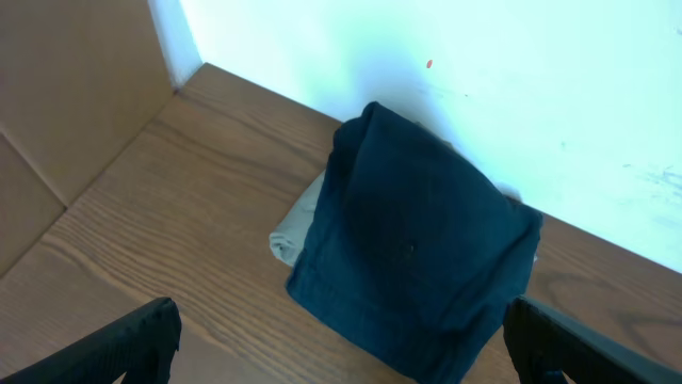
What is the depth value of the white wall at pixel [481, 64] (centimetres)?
roughly 35.4 centimeters
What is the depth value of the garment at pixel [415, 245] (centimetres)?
roughly 38.6 centimeters
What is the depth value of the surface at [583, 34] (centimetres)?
roughly 29.1 centimeters
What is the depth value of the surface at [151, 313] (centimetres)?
roughly 8.2 centimeters
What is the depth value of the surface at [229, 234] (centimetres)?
roughly 45.7 centimeters
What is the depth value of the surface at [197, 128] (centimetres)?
roughly 52.5 centimeters
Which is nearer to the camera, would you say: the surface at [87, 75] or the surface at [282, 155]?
the surface at [87, 75]
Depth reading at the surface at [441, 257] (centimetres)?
roughly 38.5 centimeters
